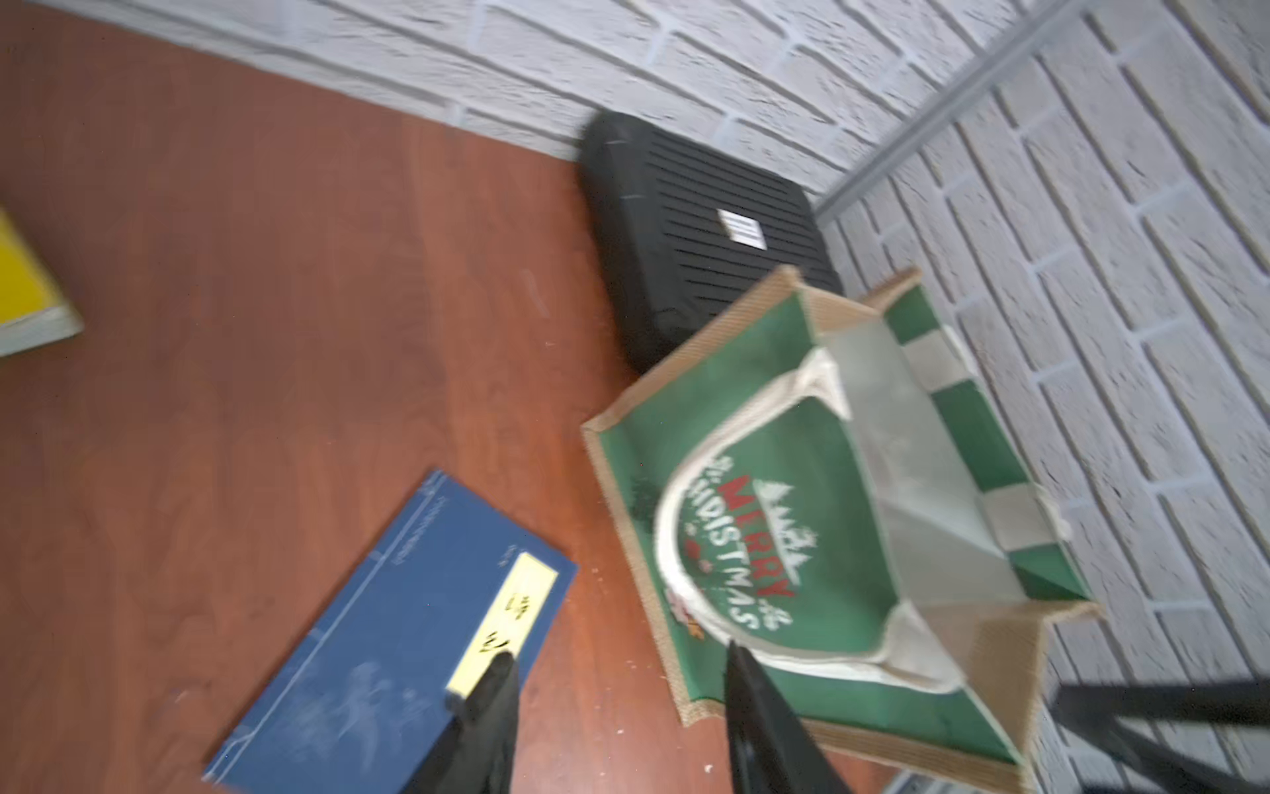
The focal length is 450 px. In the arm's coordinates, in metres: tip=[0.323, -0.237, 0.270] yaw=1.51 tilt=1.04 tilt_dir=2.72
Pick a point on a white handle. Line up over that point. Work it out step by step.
White handle: at (906, 663)
Where the gripper would land: (427, 650)
Error right in the picture ≈ 0.186 m
Error up in the picture ≈ -0.006 m
Picture right, in the arm's axes = (cos(yaw), sin(yaw)) = (cos(1.51), sin(1.51)) = (0.061, 0.998)
Picture up, in the arm's axes = (-sin(yaw), cos(yaw)) = (-0.998, 0.061)
Move = error right * picture right + error up * picture up = 0.186 * (0.061, 0.998) + (-0.006) * (-0.998, 0.061) = (0.017, 0.185) m
New position = tip + move = (0.323, -0.237) + (0.017, 0.185) = (0.340, -0.052) m
Length of the move = sqrt(0.017^2 + 0.185^2) = 0.186 m
Lined up before moving (within 0.02 m)? 0.186 >= 0.02, so no
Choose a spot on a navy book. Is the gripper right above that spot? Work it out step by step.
Navy book: at (456, 588)
Where the gripper would land: (427, 650)
Error right in the picture ≈ 0.013 m
Error up in the picture ≈ 0.036 m
Picture right, in the arm's axes = (cos(yaw), sin(yaw)) = (cos(1.51), sin(1.51)) = (0.061, 0.998)
Picture up, in the arm's axes = (-sin(yaw), cos(yaw)) = (-0.998, 0.061)
Move = error right * picture right + error up * picture up = 0.013 * (0.061, 0.998) + 0.036 * (-0.998, 0.061) = (-0.035, 0.015) m
New position = tip + move = (0.323, -0.237) + (-0.035, 0.015) = (0.288, -0.222) m
Length of the move = sqrt((-0.035)^2 + 0.015^2) = 0.038 m
Lined up (within 0.02 m)? 0.038 >= 0.02, so no
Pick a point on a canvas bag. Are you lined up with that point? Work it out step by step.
Canvas bag: at (840, 527)
Where the gripper would land: (427, 650)
Error right in the picture ≈ 0.170 m
Error up in the picture ≈ 0.054 m
Picture right, in the arm's axes = (cos(yaw), sin(yaw)) = (cos(1.51), sin(1.51)) = (0.061, 0.998)
Picture up, in the arm's axes = (-sin(yaw), cos(yaw)) = (-0.998, 0.061)
Move = error right * picture right + error up * picture up = 0.170 * (0.061, 0.998) + 0.054 * (-0.998, 0.061) = (-0.044, 0.173) m
New position = tip + move = (0.323, -0.237) + (-0.044, 0.173) = (0.279, -0.064) m
Length of the move = sqrt((-0.044)^2 + 0.173^2) = 0.179 m
Lined up (within 0.02 m)? 0.179 >= 0.02, so no
